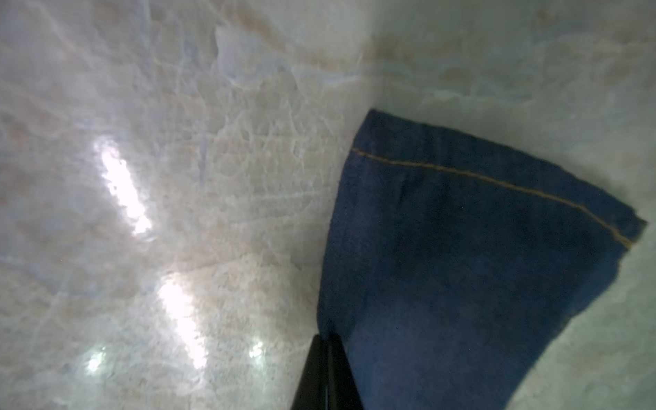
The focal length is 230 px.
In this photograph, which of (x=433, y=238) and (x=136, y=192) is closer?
(x=136, y=192)

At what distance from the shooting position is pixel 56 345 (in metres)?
0.078

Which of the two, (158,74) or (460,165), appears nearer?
(158,74)

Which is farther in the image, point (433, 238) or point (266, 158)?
point (433, 238)

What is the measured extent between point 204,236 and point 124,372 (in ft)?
0.207

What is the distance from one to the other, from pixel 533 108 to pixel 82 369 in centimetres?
19.5

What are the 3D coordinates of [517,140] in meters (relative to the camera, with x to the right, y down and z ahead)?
(0.076, -0.024, 0.095)

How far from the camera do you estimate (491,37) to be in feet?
0.267

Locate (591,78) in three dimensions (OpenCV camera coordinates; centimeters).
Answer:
(10.3, -4.6, 9.5)

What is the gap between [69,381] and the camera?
83mm

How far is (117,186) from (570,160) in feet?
0.569

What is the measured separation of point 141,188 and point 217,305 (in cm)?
4.7

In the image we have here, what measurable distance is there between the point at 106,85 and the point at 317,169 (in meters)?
0.062

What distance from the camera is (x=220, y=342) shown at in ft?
0.303

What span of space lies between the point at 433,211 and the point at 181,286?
0.330ft

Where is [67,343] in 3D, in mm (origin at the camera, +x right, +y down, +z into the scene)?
(-93, 46, 79)

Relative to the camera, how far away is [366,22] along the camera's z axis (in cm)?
7.2

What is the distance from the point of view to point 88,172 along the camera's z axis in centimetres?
6.6

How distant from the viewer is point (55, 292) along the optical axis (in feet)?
0.241

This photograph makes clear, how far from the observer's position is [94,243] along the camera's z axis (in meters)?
0.072

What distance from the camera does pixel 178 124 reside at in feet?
0.223
